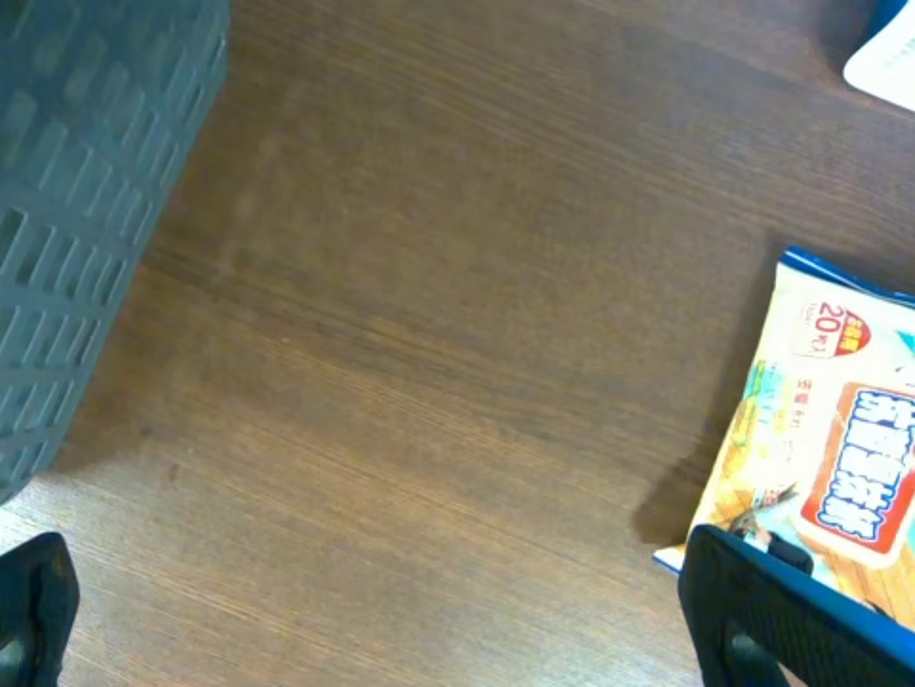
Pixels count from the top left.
If the gripper moves 45 cm in the direction it points, is it still short of the packet, or not?
no
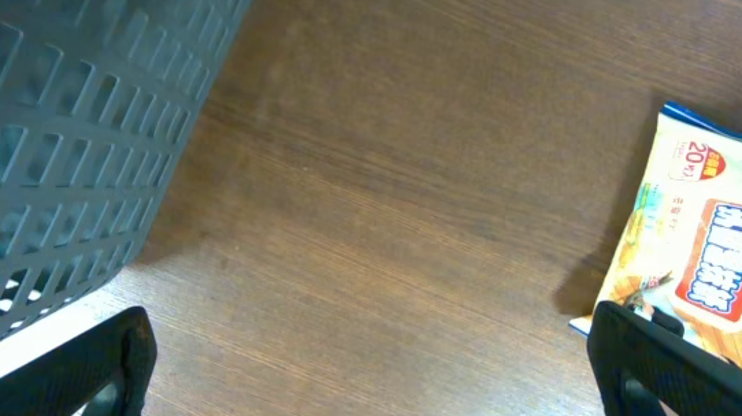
If the gripper moves 53 cm in the direction it points, is it still short of the packet, or not?
no
